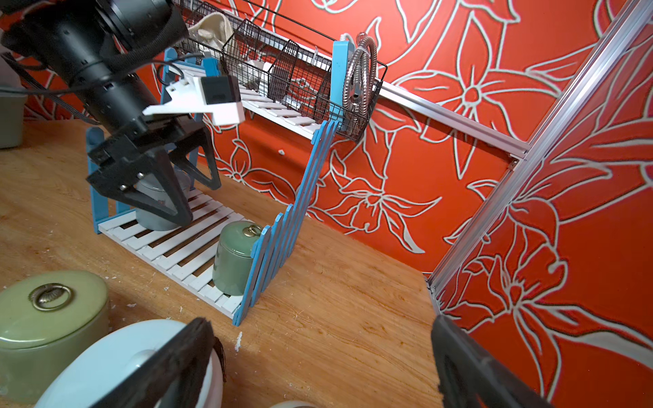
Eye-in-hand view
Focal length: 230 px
<question>In order to align with the sage green canister, should the arm translate left or right?</question>
<answer>Left</answer>
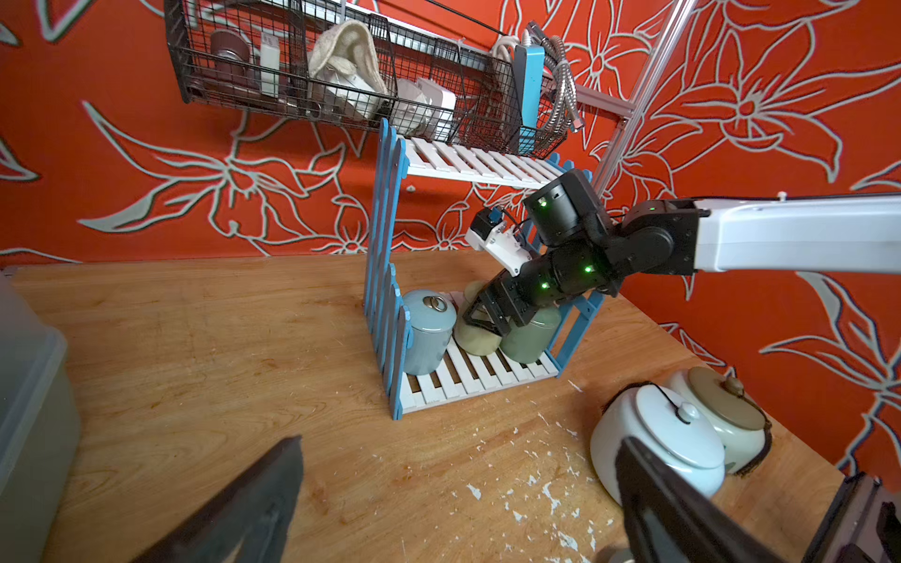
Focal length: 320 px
<question>In order to align with the grey-blue canister at pixel (428,331), should the arm translate left or right?</question>
<answer>Left</answer>
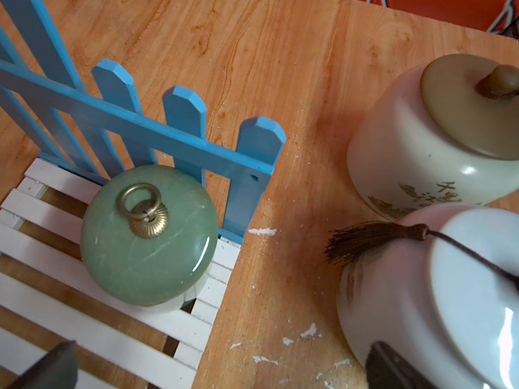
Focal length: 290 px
<question>In order to align with the olive lid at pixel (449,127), should the arm translate left or right?</question>
<answer>Right</answer>
